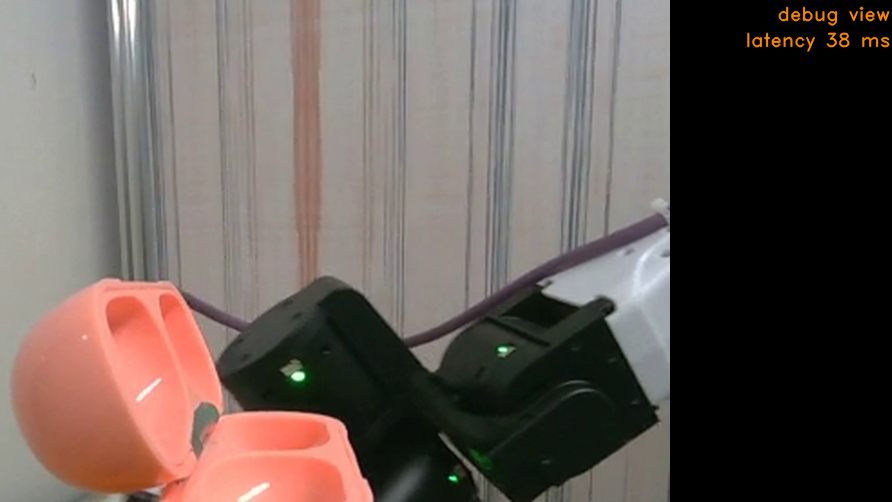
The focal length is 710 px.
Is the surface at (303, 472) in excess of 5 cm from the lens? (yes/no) yes
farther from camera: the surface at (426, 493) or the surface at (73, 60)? the surface at (73, 60)
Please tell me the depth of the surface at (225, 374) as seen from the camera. about 28.0 cm
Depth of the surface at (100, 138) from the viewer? about 97.3 cm
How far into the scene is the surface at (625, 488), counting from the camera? about 75.5 cm
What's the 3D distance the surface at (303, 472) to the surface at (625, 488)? about 78.2 cm
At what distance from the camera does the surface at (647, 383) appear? about 30.5 cm
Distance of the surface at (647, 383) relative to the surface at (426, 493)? about 10.3 cm
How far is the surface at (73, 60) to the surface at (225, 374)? about 76.8 cm
